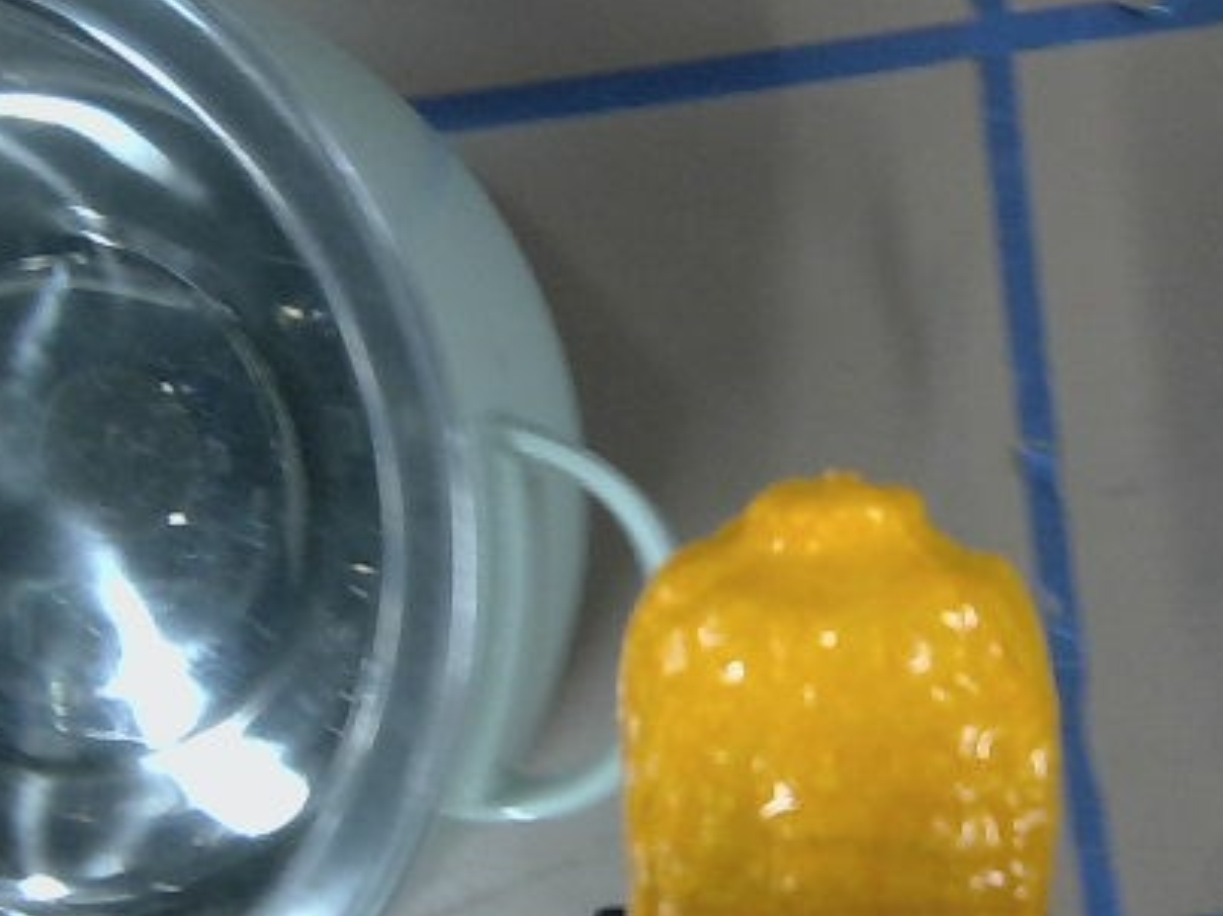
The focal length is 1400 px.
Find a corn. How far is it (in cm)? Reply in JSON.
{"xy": [839, 708], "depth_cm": 13.3}
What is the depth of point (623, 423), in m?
0.37
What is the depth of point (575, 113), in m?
0.36
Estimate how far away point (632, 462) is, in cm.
37.0
